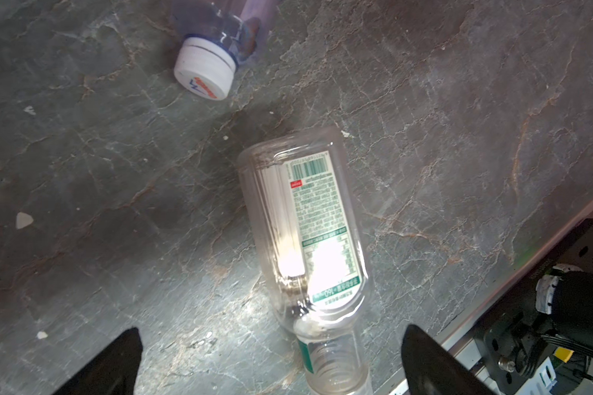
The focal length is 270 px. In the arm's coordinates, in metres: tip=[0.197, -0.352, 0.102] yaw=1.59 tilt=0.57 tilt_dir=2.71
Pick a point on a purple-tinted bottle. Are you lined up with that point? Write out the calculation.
Purple-tinted bottle: at (223, 11)
Going straight down, the gripper lands at: (231, 274)
Offset right in the image ≈ -0.011 m
Offset up in the image ≈ 0.139 m
Image right, in the arm's axes = (cos(yaw), sin(yaw)) = (cos(1.59), sin(1.59)) = (-0.019, 1.000)
Image up, in the arm's axes = (-sin(yaw), cos(yaw)) = (-1.000, -0.019)
Move = offset right × image right + offset up × image up = -0.011 × (-0.019, 1.000) + 0.139 × (-1.000, -0.019) = (-0.139, -0.014) m
Target = tip + move = (0.197, -0.352) + (-0.139, -0.014) = (0.058, -0.366) m
Distance to move = √((-0.139)² + (-0.014)²) = 0.140 m
Lined up (within 0.02 m)? 0.140 ≥ 0.02, so no
